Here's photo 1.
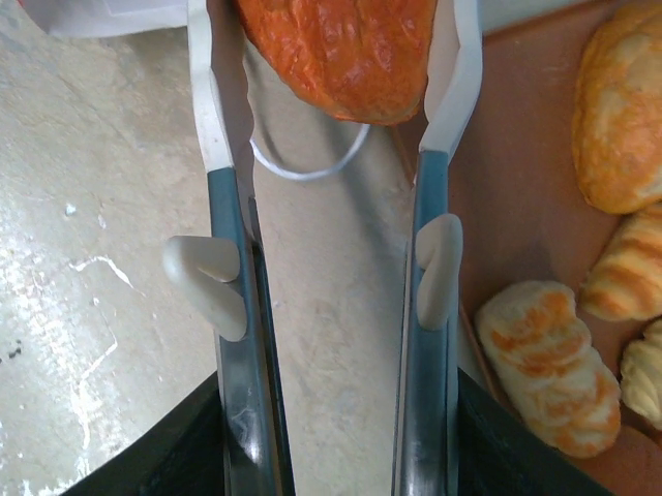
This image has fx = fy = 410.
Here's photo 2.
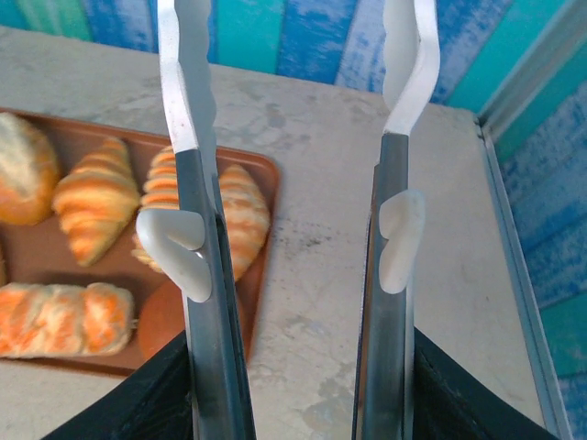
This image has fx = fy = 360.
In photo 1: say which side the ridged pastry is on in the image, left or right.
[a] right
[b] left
[a] right
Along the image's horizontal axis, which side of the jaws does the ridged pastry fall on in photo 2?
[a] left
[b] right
[a] left
